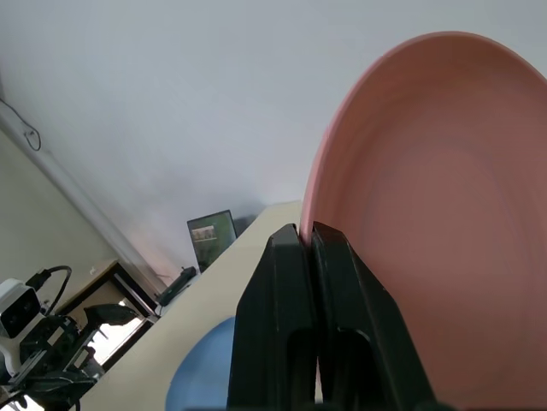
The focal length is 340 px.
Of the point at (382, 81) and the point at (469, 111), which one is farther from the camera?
My answer is the point at (469, 111).
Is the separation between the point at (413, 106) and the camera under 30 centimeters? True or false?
true
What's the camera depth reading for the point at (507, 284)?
I'd say 15.4 centimeters.
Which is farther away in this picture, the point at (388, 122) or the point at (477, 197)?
The point at (477, 197) sits farther back.
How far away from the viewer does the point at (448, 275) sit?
Approximately 13.8 centimeters.
